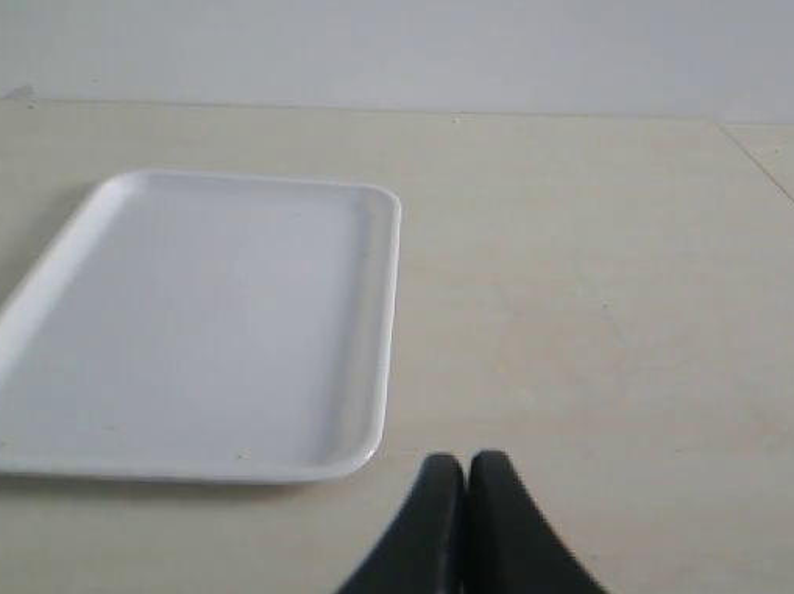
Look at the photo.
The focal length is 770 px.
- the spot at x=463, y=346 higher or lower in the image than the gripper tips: higher
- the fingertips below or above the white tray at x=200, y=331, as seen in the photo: below
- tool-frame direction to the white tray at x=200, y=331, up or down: down
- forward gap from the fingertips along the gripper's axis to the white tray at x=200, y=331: 0.28 m
